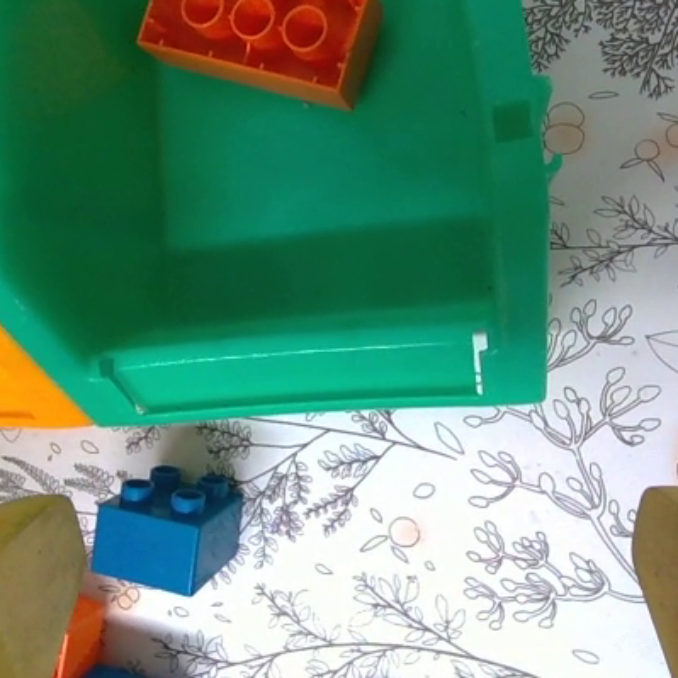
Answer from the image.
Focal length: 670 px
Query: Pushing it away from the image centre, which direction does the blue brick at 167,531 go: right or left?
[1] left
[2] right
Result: 1
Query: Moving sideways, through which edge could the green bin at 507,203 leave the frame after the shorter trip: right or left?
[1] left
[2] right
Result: 2
